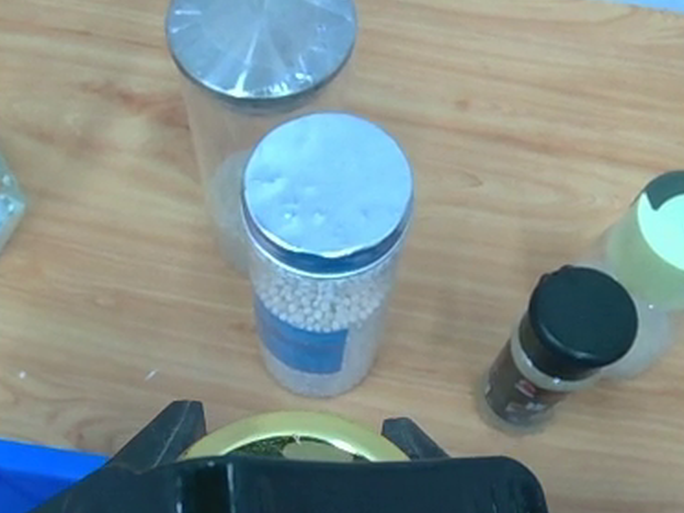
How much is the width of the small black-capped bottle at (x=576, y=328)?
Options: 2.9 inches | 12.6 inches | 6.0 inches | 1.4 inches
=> 1.4 inches
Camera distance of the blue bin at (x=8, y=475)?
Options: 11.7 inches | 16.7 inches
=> 11.7 inches
